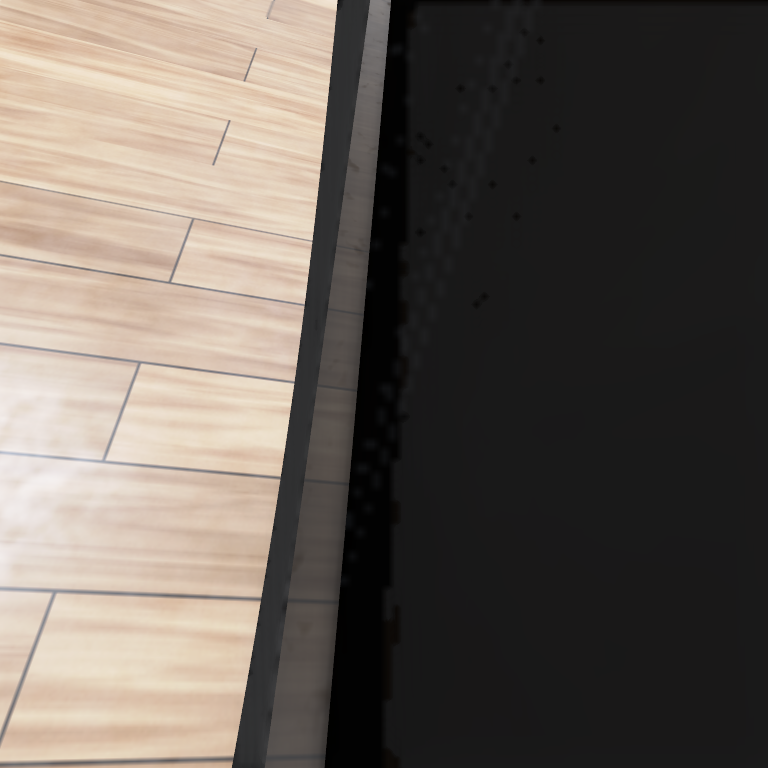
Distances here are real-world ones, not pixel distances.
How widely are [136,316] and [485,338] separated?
0.585 m

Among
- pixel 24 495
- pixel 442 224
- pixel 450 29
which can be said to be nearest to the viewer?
pixel 442 224

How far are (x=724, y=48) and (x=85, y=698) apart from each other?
0.602 metres

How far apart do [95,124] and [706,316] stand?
3.208 feet

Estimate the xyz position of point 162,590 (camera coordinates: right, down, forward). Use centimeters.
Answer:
(-24.8, 23.1, 43.5)

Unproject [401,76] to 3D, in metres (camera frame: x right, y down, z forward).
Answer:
(0.026, -0.449, 0.568)

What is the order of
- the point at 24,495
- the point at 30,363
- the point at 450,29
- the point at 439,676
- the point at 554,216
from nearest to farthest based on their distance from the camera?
1. the point at 554,216
2. the point at 439,676
3. the point at 450,29
4. the point at 24,495
5. the point at 30,363

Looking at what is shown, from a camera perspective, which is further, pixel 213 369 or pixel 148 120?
pixel 148 120

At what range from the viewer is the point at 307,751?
15.88 inches

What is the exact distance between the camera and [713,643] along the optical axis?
5.4 cm

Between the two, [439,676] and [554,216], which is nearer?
[554,216]

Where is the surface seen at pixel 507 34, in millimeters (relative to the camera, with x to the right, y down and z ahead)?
(53, -149, 165)

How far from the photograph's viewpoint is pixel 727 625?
0.053 m

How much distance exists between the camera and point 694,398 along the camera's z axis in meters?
0.062

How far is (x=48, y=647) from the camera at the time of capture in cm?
39.6

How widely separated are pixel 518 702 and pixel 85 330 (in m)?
0.651

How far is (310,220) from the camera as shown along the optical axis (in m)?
0.715

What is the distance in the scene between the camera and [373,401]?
40.7 cm

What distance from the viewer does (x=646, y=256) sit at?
0.247 feet

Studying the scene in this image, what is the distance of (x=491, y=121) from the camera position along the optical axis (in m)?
0.170

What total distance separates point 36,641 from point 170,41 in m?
1.116

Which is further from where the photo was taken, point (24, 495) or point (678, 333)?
point (24, 495)

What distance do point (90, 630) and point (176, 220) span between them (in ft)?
1.929
